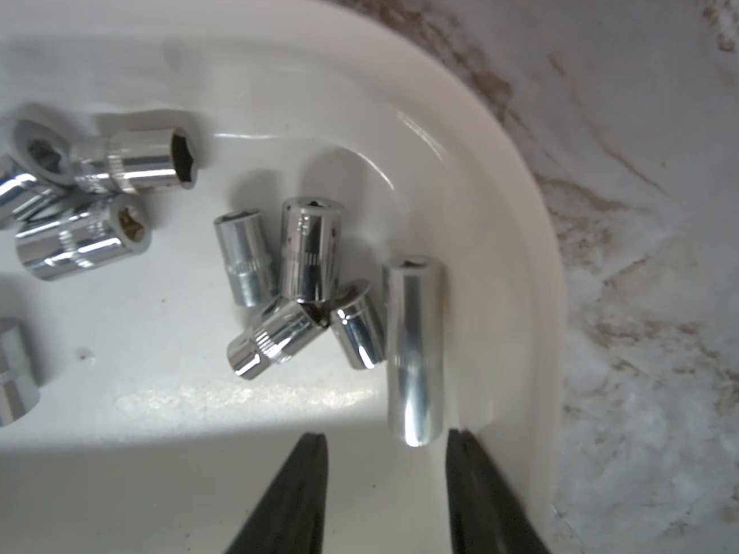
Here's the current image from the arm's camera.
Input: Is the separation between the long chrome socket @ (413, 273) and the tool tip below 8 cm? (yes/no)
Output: yes
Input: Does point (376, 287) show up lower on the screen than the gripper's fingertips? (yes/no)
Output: no
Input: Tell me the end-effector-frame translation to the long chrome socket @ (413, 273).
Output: right by 0.6 cm / up by 2.9 cm / forward by 3.2 cm
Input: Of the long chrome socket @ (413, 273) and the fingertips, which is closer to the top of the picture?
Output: the long chrome socket @ (413, 273)
